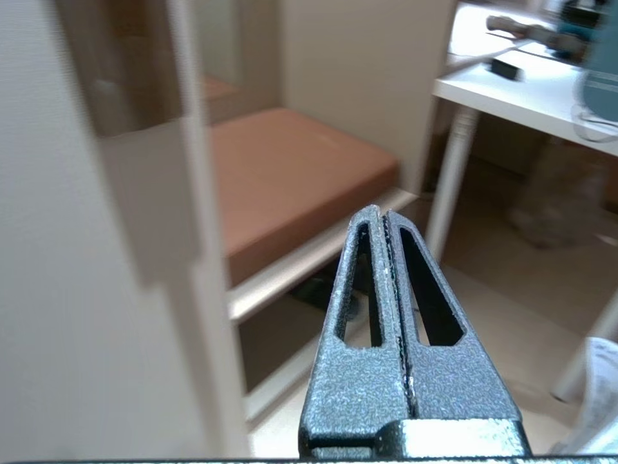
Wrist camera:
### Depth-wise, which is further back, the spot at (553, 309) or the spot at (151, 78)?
The spot at (553, 309).

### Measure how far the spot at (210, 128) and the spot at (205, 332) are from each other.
~70.0 centimetres.

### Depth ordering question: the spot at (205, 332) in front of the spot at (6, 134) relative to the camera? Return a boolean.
False

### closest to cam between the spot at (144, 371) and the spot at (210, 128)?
The spot at (144, 371).

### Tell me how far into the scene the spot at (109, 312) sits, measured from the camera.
~41.5 centimetres.

